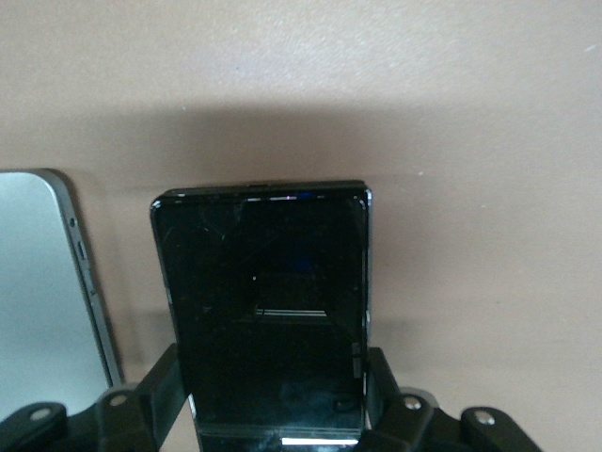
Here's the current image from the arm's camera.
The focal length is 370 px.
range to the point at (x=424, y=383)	16.7 cm
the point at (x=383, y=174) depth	13.7 cm
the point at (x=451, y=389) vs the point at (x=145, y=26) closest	The point at (x=145, y=26)
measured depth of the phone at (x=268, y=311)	12.7 cm
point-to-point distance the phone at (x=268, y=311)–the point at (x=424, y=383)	9.0 cm
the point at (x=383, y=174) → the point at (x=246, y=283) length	6.4 cm
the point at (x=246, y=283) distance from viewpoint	12.4 cm
